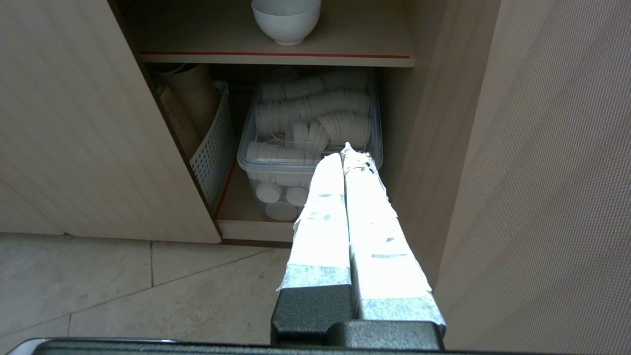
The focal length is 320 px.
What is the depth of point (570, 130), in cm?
20.6
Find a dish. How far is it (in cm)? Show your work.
Position in the image: (286, 19)
Opposite edges: (256, 23), (317, 23)
Size in the image = 317 - 256 = 61 px
Real size ≈ 10.3 cm
Distance from the camera = focal length * real size / size in the image = 320 * 10.3 / 61 = 54.0 cm
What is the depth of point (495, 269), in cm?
30.1
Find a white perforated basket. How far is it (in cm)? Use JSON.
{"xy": [214, 143], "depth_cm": 79.8}
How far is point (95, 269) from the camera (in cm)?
83.4
